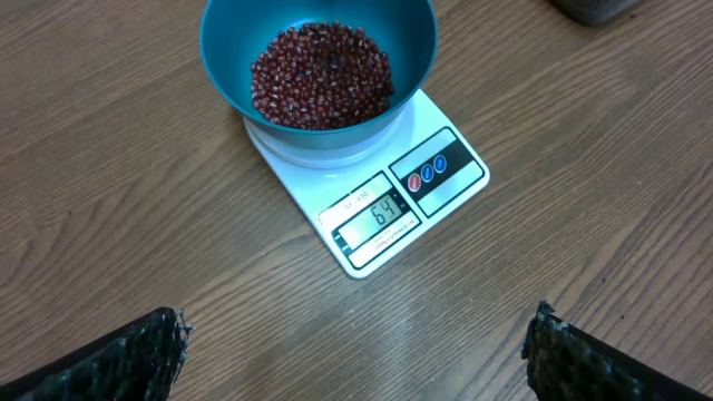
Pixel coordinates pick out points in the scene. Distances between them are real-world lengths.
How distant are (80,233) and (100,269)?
39 mm

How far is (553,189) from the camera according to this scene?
1.074 ft

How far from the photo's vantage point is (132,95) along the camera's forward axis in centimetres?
35.2

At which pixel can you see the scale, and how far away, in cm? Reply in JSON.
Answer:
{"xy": [446, 125], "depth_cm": 32.2}

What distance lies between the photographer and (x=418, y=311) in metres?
0.293

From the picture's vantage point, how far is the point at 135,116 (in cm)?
34.4

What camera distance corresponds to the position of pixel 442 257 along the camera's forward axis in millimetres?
306

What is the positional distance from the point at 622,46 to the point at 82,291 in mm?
564

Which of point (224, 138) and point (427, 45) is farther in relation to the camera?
point (224, 138)

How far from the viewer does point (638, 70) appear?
0.369 m

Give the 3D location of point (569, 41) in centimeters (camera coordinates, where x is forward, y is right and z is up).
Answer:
(38.0, 22.4, 17.0)

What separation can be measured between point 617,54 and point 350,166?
31.4cm

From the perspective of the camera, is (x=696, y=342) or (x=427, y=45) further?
(x=696, y=342)

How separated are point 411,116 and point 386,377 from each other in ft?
0.711

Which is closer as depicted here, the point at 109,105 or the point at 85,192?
the point at 85,192

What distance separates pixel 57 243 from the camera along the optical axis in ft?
0.999

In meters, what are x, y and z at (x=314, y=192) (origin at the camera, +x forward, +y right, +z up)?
(0.301, -0.036, 0.008)

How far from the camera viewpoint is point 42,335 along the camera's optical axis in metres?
0.281
